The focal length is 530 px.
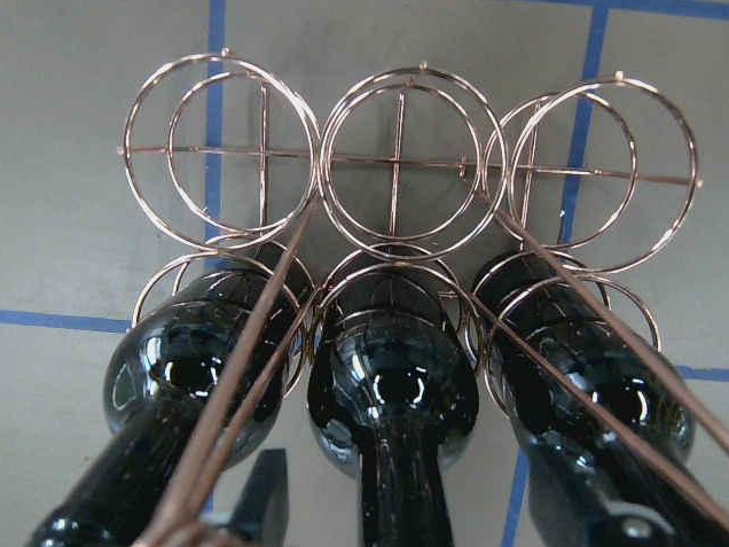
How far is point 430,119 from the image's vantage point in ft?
1.124

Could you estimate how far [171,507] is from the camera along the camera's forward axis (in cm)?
14.3

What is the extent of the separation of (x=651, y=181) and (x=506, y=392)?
0.649 feet

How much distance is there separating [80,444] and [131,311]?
0.117m

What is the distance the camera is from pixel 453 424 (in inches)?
7.58

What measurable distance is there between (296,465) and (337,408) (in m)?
0.228

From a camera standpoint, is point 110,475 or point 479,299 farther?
point 479,299

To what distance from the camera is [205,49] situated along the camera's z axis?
1.098 feet

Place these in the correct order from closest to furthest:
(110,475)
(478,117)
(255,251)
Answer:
1. (110,475)
2. (255,251)
3. (478,117)

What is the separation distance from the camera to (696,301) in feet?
1.209

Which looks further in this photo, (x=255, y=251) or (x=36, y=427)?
(x=36, y=427)

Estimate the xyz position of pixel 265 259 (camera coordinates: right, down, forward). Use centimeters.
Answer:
(-5.4, -0.8, 29.0)

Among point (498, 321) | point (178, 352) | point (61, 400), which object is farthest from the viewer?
point (61, 400)

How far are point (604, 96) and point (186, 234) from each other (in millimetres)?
291

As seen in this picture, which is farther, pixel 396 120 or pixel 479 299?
pixel 396 120

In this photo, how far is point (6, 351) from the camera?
38.7cm

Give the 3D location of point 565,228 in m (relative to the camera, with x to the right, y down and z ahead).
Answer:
(0.137, -0.030, 0.358)

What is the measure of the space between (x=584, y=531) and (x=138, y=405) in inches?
5.96

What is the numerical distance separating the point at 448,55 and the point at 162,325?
0.787 ft

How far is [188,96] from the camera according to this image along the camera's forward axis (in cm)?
28.1

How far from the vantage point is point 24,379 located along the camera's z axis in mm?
392

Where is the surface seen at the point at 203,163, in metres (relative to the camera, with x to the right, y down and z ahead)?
(-0.107, -0.073, 0.352)

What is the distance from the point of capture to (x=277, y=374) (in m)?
0.224
